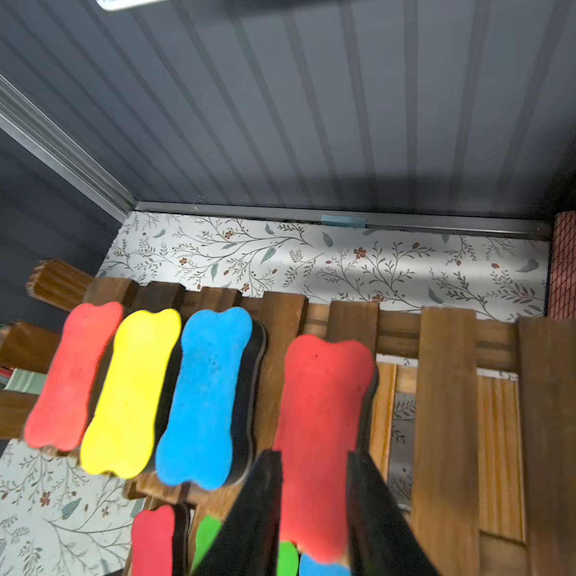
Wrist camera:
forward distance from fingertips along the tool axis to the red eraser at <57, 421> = 5.0 centimetres
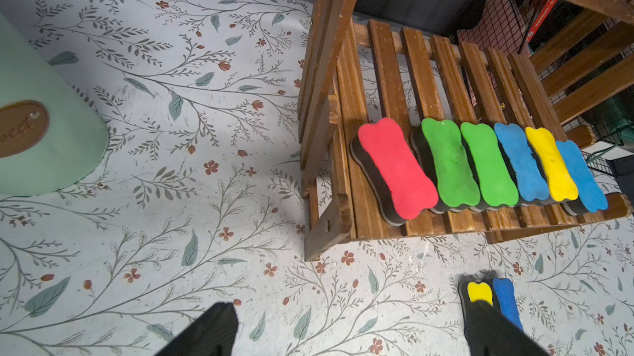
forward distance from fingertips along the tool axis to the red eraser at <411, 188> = 7.9 centimetres
